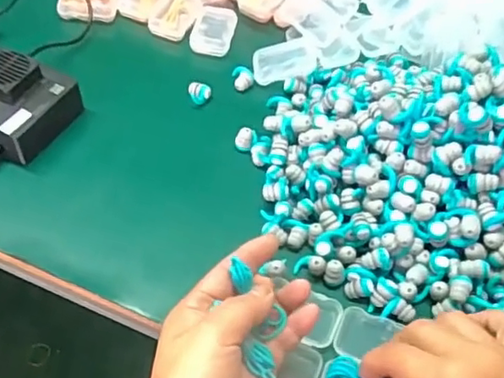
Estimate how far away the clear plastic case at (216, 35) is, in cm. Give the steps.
Edge pixels: (220, 7), (205, 56)
True span ≈ 4.9 cm
Span in the image = √((220 − 205)² + (56 − 7)²) = 51 px
Focal length ≈ 580 px
Depth = focal length × true span / span in the image = 580 × 4.9 / 51 = 55.7 cm
